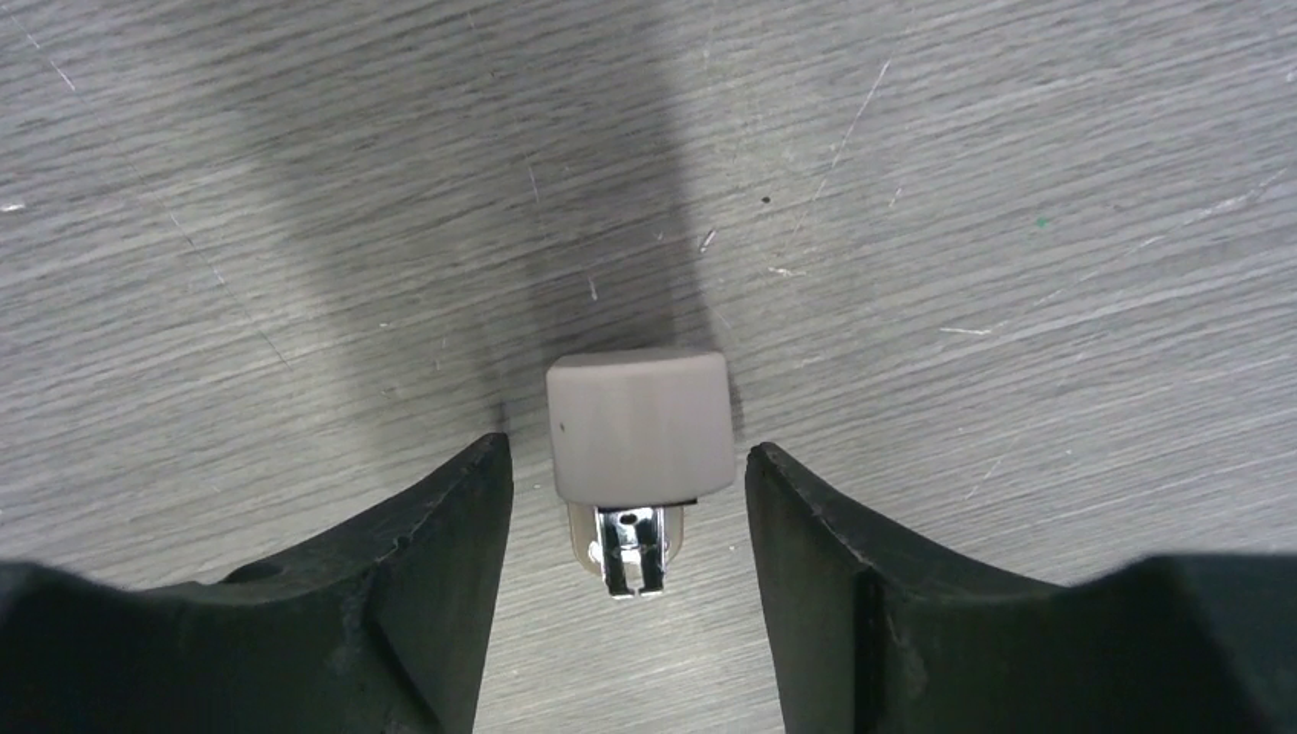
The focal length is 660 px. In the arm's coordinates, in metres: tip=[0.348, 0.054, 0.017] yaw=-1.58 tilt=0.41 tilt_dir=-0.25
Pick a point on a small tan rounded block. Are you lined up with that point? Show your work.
Small tan rounded block: pixel (638, 424)
Going straight down, the gripper lands at: (627, 455)
Gap right in the image ≈ 0.000 m
Gap up in the image ≈ 0.021 m
Image right, in the arm's axes = (cos(yaw), sin(yaw)) = (cos(-1.58), sin(-1.58)) = (-0.009, -1.000)
Image up, in the arm's axes = (-sin(yaw), cos(yaw)) = (1.000, -0.009)
Move = gap right × image right + gap up × image up = 0.000 × (-0.009, -1.000) + 0.021 × (1.000, -0.009) = (0.021, 0.000) m
New position = tip + move = (0.348, 0.054) + (0.021, 0.000) = (0.369, 0.054) m
Distance to move = √(0.021² + 0.000²) = 0.021 m
Lined up (within 0.02 m)? 0.021 ≥ 0.02, so no
